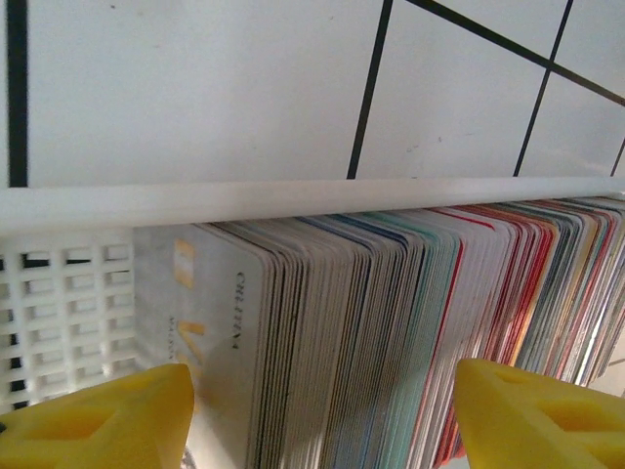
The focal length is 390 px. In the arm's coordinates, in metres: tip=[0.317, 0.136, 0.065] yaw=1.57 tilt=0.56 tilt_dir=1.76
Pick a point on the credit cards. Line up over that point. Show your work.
Credit cards: at (392, 322)
Going straight down, the gripper lands at: (320, 381)
Gap right in the picture: about 0.017 m
Gap up in the picture: about 0.014 m
Picture right, in the arm's axes = (cos(yaw), sin(yaw)) = (cos(1.57), sin(1.57)) = (0.001, 1.000)
Picture up, in the arm's axes = (-sin(yaw), cos(yaw)) = (-1.000, 0.001)
Move = gap right * picture right + gap up * picture up = 0.017 * (0.001, 1.000) + 0.014 * (-1.000, 0.001) = (-0.014, 0.017) m
Target = tip + move = (0.317, 0.136) + (-0.014, 0.017) = (0.303, 0.153) m
Length of the move = sqrt((-0.014)^2 + 0.017^2) = 0.022 m
Lined up before moving (within 0.02 m)? 0.022 >= 0.02, so no
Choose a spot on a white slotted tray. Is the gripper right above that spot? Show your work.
White slotted tray: at (293, 200)
Going straight down, the gripper lands at: (320, 381)
Gap right in the picture: about 0.000 m
Gap up in the picture: about 0.043 m
Picture right, in the arm's axes = (cos(yaw), sin(yaw)) = (cos(1.57), sin(1.57)) = (0.001, 1.000)
Picture up, in the arm's axes = (-sin(yaw), cos(yaw)) = (-1.000, 0.001)
Move = gap right * picture right + gap up * picture up = 0.000 * (0.001, 1.000) + 0.043 * (-1.000, 0.001) = (-0.043, 0.000) m
Target = tip + move = (0.317, 0.136) + (-0.043, 0.000) = (0.274, 0.136) m
Length of the move = sqrt((-0.043)^2 + 0.000^2) = 0.043 m
Lined up (within 0.02 m)? 0.043 >= 0.02, so no
